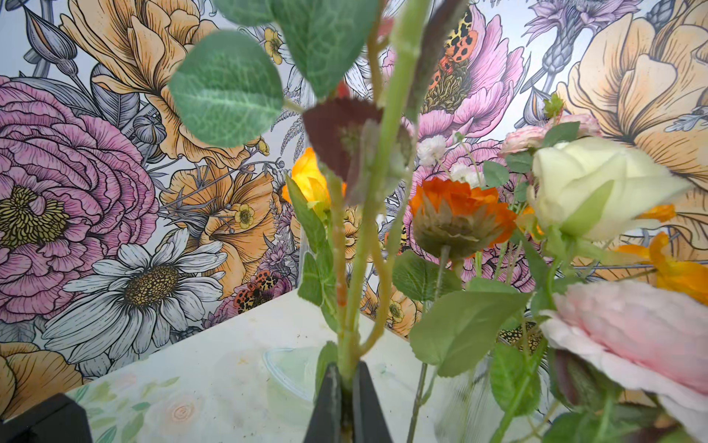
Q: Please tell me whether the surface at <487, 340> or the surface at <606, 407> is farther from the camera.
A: The surface at <487, 340> sits farther back.
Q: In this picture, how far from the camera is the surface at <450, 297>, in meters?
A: 0.174 m or so.
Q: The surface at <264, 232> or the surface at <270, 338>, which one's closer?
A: The surface at <270, 338>, it seems.
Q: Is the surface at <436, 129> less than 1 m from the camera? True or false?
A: true
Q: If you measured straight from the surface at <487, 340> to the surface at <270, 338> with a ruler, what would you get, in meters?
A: That's roughly 0.546 m.
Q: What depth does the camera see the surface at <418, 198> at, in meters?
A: It's about 0.218 m away.
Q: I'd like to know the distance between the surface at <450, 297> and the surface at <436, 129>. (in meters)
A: Around 0.486 m.
